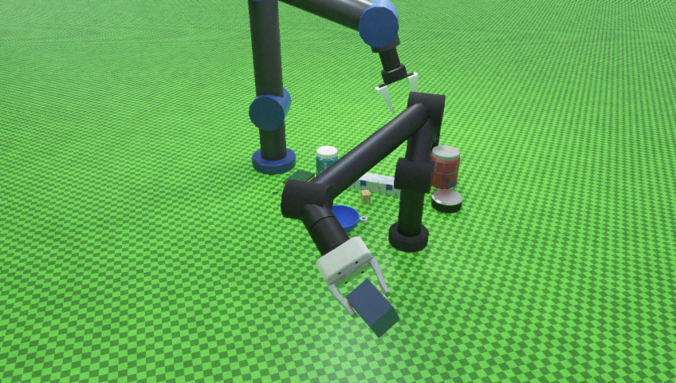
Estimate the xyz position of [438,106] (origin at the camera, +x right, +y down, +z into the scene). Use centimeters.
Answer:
(23.3, -19.6, 116.5)

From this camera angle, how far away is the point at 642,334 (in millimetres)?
1013

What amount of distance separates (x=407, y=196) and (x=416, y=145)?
0.396 ft

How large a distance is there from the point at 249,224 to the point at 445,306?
55.4cm

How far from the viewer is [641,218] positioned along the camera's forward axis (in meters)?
1.38

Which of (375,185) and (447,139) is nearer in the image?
(375,185)

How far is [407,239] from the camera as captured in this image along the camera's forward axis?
122.7cm

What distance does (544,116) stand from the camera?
2016mm

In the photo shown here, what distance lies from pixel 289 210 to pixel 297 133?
93.8 cm

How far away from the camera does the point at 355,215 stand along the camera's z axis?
52.21 inches

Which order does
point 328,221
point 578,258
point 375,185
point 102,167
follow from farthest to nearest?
point 102,167, point 375,185, point 578,258, point 328,221

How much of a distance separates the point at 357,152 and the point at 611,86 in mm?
1829

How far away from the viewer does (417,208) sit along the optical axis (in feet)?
3.93

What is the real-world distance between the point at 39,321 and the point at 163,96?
1329 millimetres

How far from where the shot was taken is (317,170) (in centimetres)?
148.7

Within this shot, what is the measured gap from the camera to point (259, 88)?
147.2cm

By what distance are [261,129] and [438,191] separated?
1.856 ft

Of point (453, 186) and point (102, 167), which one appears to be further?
point (102, 167)

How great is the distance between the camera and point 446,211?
1384 millimetres

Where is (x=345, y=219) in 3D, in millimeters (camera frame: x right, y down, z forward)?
(20, 75, 1346)

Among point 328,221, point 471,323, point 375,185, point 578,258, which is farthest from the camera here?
point 375,185

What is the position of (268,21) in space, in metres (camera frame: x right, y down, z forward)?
(-0.190, -0.460, 1.372)

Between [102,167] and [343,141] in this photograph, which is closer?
[102,167]
